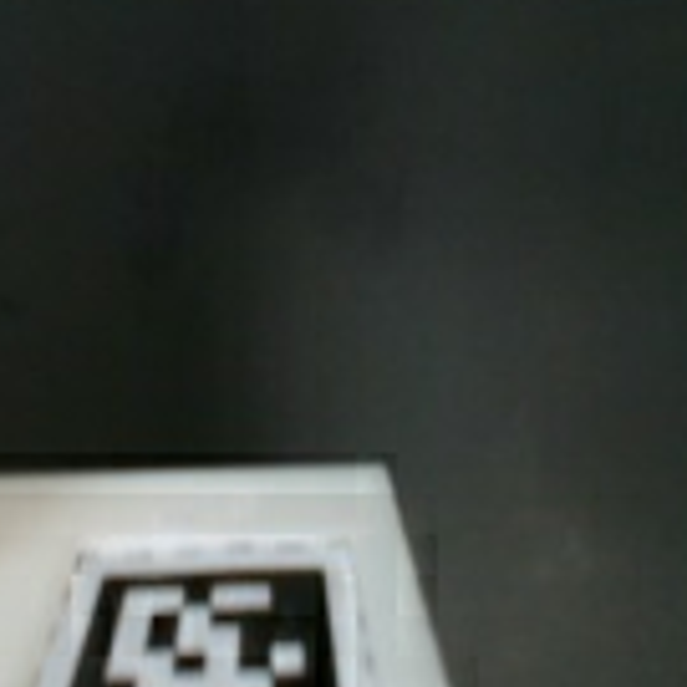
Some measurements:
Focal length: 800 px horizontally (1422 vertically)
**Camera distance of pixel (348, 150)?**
12.4 centimetres.

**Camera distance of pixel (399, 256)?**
12.8 centimetres.

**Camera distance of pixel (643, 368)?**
13.5 centimetres.

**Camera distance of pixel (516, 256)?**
12.9 centimetres.

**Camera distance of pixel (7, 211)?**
12.1 centimetres.

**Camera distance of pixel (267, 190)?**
12.4 centimetres.

